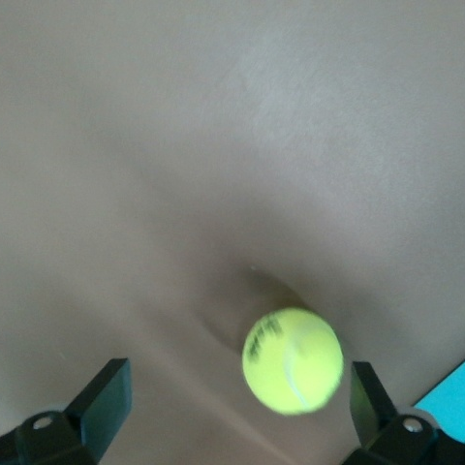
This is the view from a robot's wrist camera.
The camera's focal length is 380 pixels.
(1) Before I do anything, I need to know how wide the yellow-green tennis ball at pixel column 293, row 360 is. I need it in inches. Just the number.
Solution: 2.5
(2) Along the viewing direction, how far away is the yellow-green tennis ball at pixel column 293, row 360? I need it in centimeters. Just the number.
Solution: 22.6
